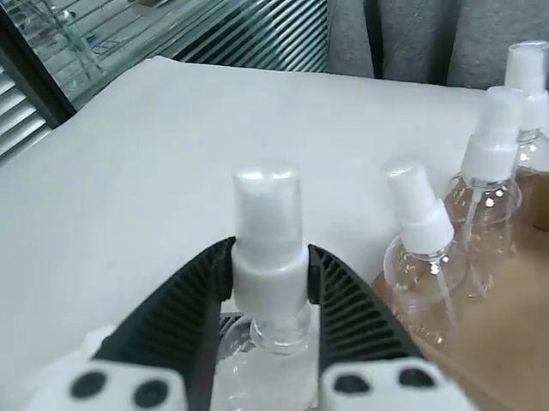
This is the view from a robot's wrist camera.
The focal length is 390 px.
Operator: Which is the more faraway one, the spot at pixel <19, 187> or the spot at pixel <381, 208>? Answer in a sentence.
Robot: Between the spot at pixel <19, 187> and the spot at pixel <381, 208>, the one lying at greater depth is the spot at pixel <19, 187>.
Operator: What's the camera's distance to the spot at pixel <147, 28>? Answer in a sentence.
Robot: The estimated depth of the spot at pixel <147, 28> from the camera is 0.709 m.
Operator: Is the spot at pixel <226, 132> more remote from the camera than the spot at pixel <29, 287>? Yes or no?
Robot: yes
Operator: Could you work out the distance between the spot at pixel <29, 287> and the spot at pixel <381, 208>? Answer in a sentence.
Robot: A string stretched from the spot at pixel <29, 287> to the spot at pixel <381, 208> would measure 0.363 m.
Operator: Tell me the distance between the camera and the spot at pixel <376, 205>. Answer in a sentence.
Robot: Relative to the camera, the spot at pixel <376, 205> sits at a depth of 0.355 m.
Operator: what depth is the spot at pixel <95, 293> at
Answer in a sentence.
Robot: The z-distance from the camera to the spot at pixel <95, 293> is 0.367 m.
